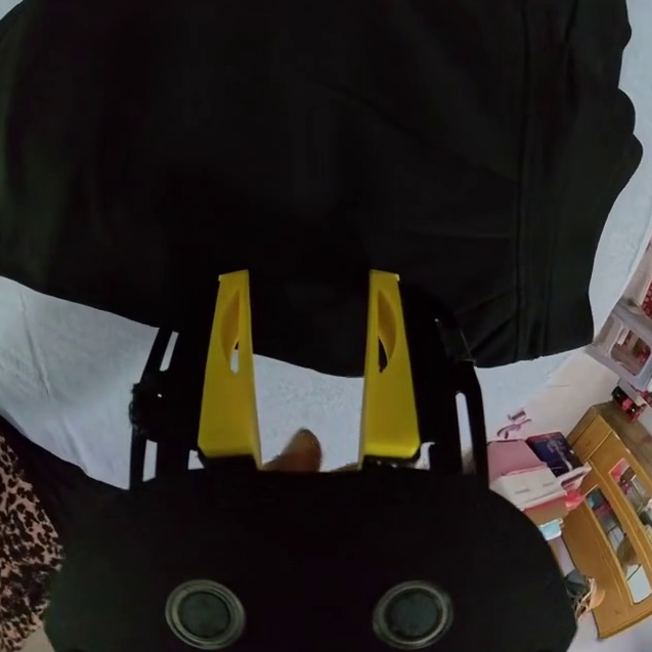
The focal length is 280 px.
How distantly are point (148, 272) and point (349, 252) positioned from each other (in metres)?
0.125

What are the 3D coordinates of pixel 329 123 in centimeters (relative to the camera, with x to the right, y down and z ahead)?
(0.3, -10.3, 12.2)

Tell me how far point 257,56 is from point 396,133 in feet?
0.281

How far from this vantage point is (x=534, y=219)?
14.9cm

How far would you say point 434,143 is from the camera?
0.129 metres

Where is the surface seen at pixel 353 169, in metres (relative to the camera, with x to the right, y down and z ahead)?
(0.015, -0.082, 0.135)

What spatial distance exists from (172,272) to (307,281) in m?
0.084

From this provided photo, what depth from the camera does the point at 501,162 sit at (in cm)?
13.3

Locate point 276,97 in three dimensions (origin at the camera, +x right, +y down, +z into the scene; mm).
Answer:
(-24, -116, 114)

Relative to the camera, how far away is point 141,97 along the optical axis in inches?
4.13

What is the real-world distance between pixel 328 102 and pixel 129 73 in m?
0.121

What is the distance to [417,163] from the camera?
13.3 cm

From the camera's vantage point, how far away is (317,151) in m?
0.130

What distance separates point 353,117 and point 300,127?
0.029 meters

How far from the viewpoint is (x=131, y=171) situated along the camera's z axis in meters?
0.126

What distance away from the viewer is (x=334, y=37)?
98 millimetres

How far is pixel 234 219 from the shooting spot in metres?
0.145
